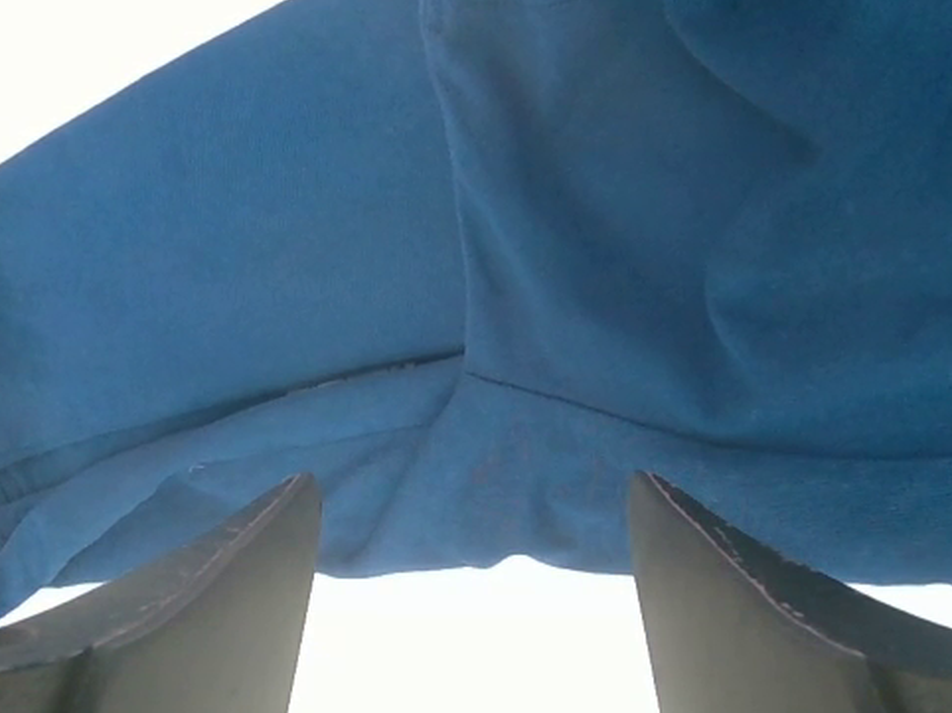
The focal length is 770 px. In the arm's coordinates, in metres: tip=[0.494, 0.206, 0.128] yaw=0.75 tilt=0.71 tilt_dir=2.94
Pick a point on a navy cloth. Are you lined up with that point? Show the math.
Navy cloth: pixel (526, 218)
Going straight down, the gripper lands at: (606, 366)
Offset right in the image ≈ -0.023 m
Offset up in the image ≈ 0.041 m
Image right, in the arm's axes = (cos(yaw), sin(yaw)) = (cos(0.75), sin(0.75)) = (0.732, 0.682)
Image up, in the arm's axes = (-sin(yaw), cos(yaw)) = (-0.682, 0.732)
Move = offset right × image right + offset up × image up = -0.023 × (0.732, 0.682) + 0.041 × (-0.682, 0.732) = (-0.045, 0.014) m
Target = tip + move = (0.494, 0.206) + (-0.045, 0.014) = (0.449, 0.220) m
Distance to move = √((-0.045)² + 0.014²) = 0.047 m
Lined up (within 0.02 m)? 0.047 ≥ 0.02, so no
